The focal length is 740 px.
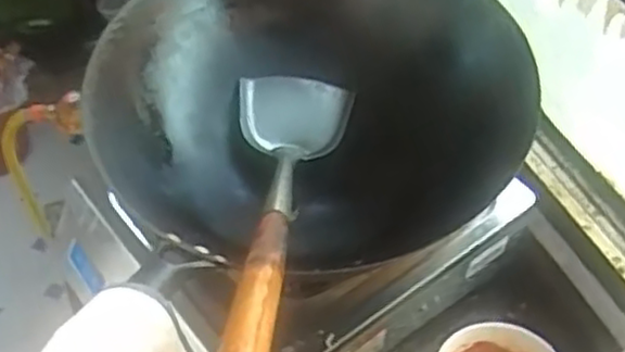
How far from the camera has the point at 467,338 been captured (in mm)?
669

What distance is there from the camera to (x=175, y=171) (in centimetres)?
62.4

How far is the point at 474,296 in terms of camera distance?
2.421 ft

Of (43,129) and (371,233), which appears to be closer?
(371,233)

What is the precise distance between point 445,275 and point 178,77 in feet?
0.962

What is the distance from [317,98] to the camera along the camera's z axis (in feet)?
2.270

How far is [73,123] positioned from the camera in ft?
3.498

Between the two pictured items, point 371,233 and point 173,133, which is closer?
point 371,233

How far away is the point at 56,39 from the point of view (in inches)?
70.89

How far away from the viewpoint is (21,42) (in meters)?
1.770

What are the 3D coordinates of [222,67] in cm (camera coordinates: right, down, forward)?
(-8.4, -10.0, 69.6)

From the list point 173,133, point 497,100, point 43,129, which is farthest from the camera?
point 43,129

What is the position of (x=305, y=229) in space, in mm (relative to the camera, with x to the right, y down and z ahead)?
(-6, 44, 602)

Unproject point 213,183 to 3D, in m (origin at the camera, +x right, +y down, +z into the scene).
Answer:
(-0.086, 0.006, 0.640)

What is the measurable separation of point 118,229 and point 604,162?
1.442ft

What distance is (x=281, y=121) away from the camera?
676 mm

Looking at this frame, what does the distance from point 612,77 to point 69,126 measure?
74.3 centimetres

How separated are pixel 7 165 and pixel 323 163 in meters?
1.338

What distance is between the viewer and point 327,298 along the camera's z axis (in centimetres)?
60.8

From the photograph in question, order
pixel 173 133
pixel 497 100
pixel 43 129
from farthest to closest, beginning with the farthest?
1. pixel 43 129
2. pixel 173 133
3. pixel 497 100

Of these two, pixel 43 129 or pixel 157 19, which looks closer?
pixel 157 19

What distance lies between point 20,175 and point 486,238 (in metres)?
1.379

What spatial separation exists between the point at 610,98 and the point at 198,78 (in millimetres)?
358
